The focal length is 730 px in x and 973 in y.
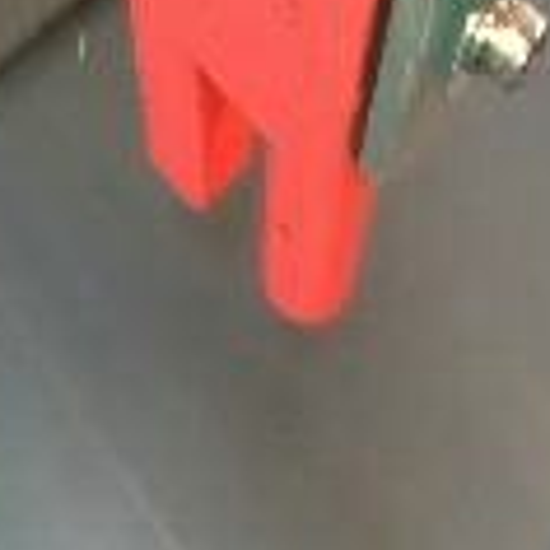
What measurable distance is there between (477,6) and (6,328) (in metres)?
0.17

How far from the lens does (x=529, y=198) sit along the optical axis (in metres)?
0.25

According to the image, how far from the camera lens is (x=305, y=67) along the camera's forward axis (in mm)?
127

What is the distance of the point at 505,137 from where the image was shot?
25.5cm

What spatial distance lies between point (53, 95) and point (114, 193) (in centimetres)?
3.9

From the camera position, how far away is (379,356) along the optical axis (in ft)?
0.74

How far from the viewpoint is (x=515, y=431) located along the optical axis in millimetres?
219

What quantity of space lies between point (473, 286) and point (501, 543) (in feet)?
0.19

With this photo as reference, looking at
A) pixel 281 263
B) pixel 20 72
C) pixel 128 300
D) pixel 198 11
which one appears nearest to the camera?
pixel 198 11

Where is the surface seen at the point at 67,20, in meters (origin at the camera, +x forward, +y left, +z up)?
(0.262, 0.078, 0.071)

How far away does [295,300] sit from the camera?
0.602 ft

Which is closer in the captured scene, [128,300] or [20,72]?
[128,300]

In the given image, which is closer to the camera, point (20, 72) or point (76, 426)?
point (76, 426)

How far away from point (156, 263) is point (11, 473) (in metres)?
0.06

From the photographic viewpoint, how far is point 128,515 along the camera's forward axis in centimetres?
20.3

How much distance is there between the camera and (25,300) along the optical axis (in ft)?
0.73

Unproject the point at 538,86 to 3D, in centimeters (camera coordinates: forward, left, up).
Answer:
(26.5, -9.4, 5.1)

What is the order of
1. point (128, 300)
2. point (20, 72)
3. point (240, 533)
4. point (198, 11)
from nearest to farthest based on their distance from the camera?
point (198, 11)
point (240, 533)
point (128, 300)
point (20, 72)

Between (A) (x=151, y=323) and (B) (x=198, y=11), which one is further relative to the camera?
(A) (x=151, y=323)

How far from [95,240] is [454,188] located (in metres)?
0.12

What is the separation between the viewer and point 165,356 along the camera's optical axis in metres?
0.22

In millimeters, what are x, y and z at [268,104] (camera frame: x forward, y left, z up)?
(142, 1, 25)

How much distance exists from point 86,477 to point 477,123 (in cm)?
15.6
